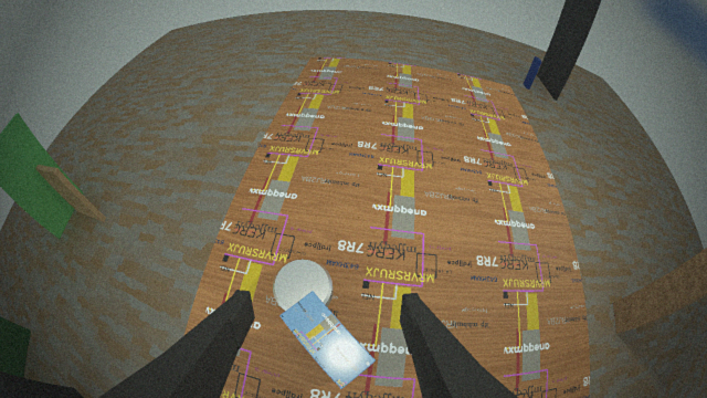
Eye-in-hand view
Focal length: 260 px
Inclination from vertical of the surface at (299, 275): 90 deg
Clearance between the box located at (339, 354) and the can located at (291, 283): 6 millimetres
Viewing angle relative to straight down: 35 deg
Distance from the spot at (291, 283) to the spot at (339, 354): 166 millimetres
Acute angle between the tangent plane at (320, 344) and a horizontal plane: 0 deg
